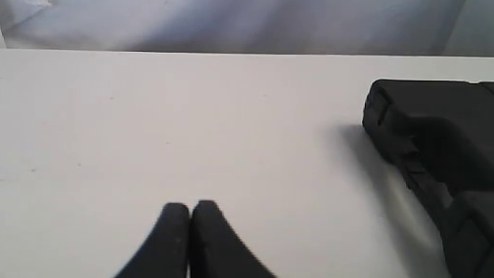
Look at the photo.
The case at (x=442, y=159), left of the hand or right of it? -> The case at (x=442, y=159)? right.
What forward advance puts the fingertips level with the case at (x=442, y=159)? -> About 27.5 centimeters.
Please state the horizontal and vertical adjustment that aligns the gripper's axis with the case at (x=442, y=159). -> It's 21.9 centimeters right and 9.8 centimeters down in the gripper's frame.
